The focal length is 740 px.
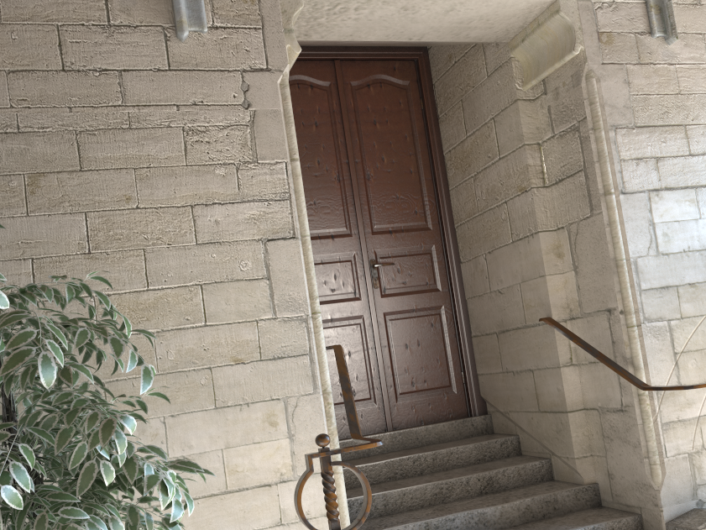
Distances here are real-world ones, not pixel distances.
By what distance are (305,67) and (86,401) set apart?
110 inches

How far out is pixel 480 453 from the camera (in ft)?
11.9

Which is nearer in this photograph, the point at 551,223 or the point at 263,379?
the point at 263,379

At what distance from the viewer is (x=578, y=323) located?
10.8 feet

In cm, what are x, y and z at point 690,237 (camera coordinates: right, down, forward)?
(142, -11, 316)

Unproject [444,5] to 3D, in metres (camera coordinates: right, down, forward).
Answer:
(0.36, -1.03, 3.04)

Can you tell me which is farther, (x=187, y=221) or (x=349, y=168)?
(x=349, y=168)

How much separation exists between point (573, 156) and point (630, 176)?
0.26 meters

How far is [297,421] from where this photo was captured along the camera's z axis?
2.48 m

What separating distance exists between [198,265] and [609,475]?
1.98 m

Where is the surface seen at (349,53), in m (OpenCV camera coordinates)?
(-0.02, -1.14, 4.10)

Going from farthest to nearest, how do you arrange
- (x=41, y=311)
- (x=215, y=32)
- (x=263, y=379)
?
(x=215, y=32) > (x=263, y=379) > (x=41, y=311)

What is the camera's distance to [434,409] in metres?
3.93

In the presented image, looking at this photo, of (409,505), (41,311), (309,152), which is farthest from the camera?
(309,152)

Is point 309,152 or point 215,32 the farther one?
point 309,152

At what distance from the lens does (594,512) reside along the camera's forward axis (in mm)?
3113

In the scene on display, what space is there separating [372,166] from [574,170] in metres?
1.18

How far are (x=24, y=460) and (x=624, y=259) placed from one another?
2.39 metres

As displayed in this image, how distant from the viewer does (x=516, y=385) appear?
144 inches

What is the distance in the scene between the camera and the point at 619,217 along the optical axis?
10.1 feet

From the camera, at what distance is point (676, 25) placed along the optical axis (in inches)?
128

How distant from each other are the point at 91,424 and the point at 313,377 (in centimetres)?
111

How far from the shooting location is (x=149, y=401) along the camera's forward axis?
92.1 inches
